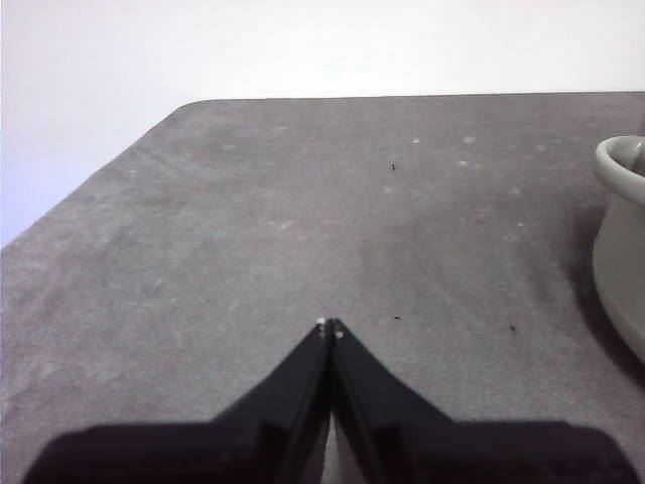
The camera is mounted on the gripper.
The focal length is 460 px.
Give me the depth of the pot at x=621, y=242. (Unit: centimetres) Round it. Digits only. 25
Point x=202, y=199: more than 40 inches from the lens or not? no
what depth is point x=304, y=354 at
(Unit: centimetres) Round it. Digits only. 11
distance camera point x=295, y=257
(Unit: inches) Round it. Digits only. 15
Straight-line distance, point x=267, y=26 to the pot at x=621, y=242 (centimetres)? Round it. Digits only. 62
